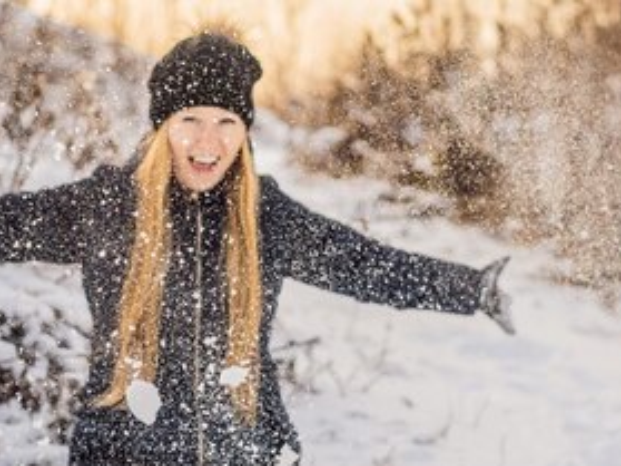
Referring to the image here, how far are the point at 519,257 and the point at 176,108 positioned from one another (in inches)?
107

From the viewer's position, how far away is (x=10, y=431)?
345 centimetres

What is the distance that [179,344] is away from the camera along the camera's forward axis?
251 centimetres

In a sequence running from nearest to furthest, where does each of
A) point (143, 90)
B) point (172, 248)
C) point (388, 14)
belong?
point (172, 248) < point (143, 90) < point (388, 14)

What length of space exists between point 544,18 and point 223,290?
320 cm

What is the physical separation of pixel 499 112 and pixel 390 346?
1376 mm

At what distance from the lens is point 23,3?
14.8ft

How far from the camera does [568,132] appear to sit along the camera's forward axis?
17.7ft

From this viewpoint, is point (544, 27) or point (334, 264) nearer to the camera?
point (334, 264)

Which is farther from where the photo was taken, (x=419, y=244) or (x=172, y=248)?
(x=419, y=244)

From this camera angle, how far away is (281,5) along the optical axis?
201 inches

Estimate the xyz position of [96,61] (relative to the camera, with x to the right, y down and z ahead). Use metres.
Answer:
(-0.73, -0.59, 4.40)

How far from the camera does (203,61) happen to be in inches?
104

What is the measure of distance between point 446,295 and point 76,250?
782mm

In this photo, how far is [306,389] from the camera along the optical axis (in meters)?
4.06

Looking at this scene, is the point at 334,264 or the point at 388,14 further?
the point at 388,14

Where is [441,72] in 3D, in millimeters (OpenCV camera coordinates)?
(535, -658, 5389)

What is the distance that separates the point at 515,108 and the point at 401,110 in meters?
0.46

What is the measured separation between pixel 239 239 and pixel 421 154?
2.82 m

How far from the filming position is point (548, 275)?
5027 mm

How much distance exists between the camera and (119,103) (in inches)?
168

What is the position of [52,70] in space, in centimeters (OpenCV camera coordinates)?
(-86, -54, 425)

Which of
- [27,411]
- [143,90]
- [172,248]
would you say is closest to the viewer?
[172,248]
